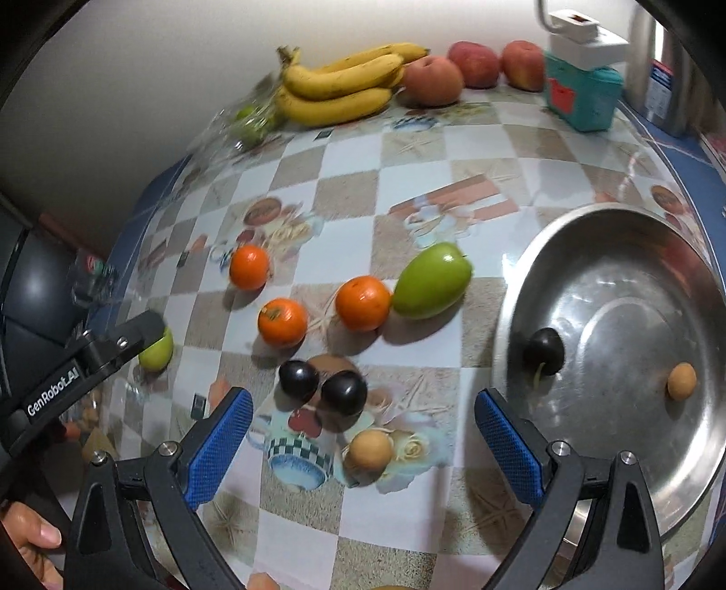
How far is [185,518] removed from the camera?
0.132ft

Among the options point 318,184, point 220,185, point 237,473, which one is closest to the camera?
point 237,473

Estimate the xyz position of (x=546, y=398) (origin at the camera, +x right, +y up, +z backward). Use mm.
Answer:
(113, -53, -136)

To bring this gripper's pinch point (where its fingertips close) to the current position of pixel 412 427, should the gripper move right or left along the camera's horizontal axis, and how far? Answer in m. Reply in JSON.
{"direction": "right", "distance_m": 0.030}

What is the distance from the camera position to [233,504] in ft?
0.567

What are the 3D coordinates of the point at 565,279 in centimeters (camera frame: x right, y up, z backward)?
(13.8, 2.2, -15.1)

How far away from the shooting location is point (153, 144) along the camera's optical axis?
0.461m

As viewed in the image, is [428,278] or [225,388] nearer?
[428,278]

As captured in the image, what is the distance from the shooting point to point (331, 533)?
5.74 inches

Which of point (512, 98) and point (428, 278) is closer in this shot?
point (428, 278)

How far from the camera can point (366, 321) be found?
17.1 cm

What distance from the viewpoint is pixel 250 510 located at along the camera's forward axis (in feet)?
0.548

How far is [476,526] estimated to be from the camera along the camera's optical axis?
0.121m

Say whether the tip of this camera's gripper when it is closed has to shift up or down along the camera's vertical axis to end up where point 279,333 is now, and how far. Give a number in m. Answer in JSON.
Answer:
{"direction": "up", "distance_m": 0.022}

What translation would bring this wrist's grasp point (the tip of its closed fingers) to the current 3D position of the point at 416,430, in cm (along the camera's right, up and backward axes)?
(3.3, -3.6, -2.9)

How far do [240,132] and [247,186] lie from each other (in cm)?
12.2

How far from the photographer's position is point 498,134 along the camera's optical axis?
217 mm

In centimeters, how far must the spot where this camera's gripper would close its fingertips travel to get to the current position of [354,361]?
5.9

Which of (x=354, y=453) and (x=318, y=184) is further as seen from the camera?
(x=318, y=184)

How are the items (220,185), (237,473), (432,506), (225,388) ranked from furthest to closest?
(220,185) > (225,388) > (237,473) > (432,506)

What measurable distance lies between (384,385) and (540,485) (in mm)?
127

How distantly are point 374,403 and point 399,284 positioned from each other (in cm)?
7.7

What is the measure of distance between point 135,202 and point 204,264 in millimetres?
730

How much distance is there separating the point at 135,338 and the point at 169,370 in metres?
0.177

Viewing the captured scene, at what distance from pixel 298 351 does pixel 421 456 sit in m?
0.116

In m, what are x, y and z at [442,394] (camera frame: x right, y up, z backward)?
(0.050, -0.051, -0.161)

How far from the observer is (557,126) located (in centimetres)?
19.9
